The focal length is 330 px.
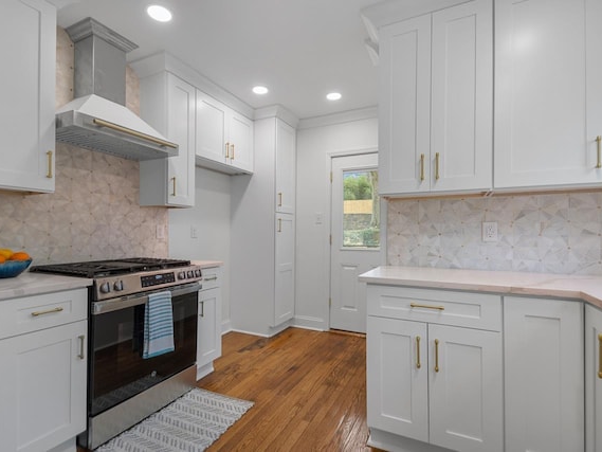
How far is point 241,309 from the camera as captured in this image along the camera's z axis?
12.1 ft

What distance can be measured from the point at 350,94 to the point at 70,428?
3297 mm

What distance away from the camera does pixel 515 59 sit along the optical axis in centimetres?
175

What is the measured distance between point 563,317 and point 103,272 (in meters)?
2.23

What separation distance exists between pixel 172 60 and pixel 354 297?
2907 millimetres

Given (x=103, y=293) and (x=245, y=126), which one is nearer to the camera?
(x=103, y=293)

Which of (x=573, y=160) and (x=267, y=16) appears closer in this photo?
(x=573, y=160)

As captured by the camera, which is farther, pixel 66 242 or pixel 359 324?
pixel 359 324

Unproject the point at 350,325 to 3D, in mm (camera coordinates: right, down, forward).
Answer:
(562, 1133, 3742)

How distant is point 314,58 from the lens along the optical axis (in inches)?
102

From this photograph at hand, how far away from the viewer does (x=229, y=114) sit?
3.24 metres

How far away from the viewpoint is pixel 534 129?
5.64 feet

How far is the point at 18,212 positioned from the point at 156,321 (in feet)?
3.45

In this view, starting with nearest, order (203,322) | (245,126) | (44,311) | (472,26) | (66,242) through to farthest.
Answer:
(44,311) → (472,26) → (66,242) → (203,322) → (245,126)

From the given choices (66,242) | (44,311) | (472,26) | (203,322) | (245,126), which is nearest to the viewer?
(44,311)

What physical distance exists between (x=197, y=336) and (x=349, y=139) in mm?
2614

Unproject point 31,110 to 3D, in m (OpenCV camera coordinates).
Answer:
(-1.47, -0.63, 1.74)

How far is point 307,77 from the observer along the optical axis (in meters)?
2.89

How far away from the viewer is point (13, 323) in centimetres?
141

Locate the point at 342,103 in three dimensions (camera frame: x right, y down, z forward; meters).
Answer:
(0.43, -1.30, 3.49)

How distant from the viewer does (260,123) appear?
11.9ft

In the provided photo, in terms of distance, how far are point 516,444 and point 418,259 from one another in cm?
105

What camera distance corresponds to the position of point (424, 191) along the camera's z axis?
1.91 m
